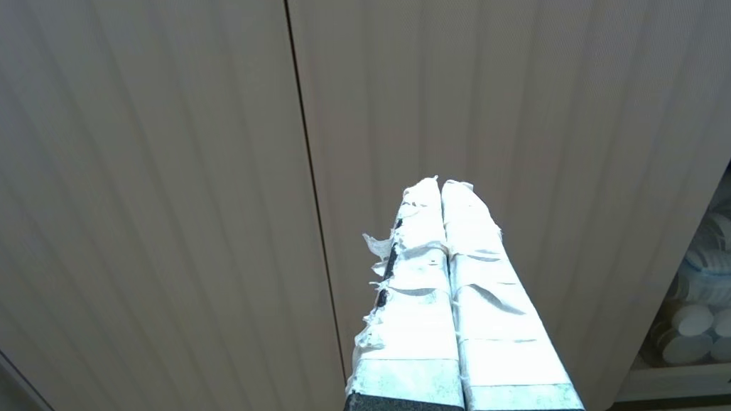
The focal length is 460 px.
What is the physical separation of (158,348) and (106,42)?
38.3 cm

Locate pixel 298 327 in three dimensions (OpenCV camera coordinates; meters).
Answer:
(-0.082, 0.151, 0.570)

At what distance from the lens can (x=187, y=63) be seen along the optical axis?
1.245 feet

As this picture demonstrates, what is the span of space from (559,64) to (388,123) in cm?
15.2

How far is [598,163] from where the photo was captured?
43.6 cm

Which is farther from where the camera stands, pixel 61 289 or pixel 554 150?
pixel 61 289

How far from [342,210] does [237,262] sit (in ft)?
0.44

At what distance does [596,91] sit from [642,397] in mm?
587

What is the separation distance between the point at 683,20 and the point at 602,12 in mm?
70

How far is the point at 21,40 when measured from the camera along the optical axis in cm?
37.4

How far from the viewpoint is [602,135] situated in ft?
1.37

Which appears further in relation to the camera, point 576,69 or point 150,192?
point 150,192

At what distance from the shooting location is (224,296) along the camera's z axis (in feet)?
1.76

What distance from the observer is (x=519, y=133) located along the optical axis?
0.42 m

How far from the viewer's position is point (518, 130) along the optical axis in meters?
0.41

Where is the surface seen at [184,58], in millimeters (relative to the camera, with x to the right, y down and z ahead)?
(-141, -114, 377)

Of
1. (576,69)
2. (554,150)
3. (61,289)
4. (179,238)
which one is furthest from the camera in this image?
(61,289)

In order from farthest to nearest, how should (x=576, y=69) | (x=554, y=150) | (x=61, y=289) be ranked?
(x=61, y=289) > (x=554, y=150) > (x=576, y=69)

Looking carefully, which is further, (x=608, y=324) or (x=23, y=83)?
(x=608, y=324)

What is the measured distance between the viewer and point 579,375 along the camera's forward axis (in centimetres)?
65.0

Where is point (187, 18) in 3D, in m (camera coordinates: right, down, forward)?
(-0.131, -0.139, 0.360)

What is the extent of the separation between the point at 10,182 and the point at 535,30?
1.595 feet

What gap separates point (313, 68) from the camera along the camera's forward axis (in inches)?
15.02
